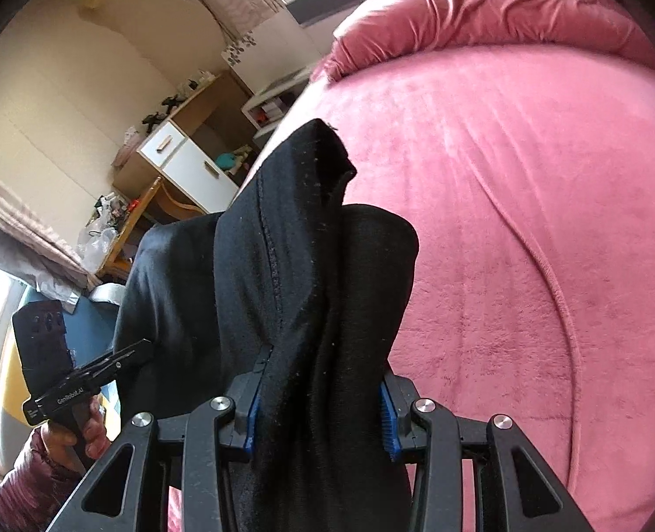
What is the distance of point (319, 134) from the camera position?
0.361 feet

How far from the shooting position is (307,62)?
1.32 meters

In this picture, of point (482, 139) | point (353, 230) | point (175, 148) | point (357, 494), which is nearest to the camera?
point (357, 494)

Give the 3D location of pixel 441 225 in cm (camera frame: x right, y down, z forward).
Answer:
(11.6, -4.2, 25.5)

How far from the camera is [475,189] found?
10.02 inches

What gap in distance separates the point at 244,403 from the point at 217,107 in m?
2.25

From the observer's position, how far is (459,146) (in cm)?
29.9

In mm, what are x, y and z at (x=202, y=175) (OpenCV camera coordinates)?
(-725, -535, 1394)

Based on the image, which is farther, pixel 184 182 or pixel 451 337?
pixel 184 182

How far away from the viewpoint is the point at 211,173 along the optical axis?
4.758ft

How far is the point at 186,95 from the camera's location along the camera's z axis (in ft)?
5.10

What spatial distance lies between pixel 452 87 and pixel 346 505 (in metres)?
0.58

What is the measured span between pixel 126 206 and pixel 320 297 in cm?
179.3

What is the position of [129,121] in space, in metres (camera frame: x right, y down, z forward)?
(-1.431, -1.090, 1.360)

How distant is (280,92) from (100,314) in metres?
1.62

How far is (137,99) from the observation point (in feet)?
4.51

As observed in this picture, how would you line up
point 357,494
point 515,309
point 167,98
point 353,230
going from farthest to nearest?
1. point 167,98
2. point 515,309
3. point 353,230
4. point 357,494

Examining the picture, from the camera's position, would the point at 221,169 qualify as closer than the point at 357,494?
No

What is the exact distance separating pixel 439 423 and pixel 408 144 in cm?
37.5

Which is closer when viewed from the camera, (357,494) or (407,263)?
(357,494)

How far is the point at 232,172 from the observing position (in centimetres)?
167.3

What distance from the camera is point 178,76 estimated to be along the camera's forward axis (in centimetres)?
151.7

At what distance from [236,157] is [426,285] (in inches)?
75.55
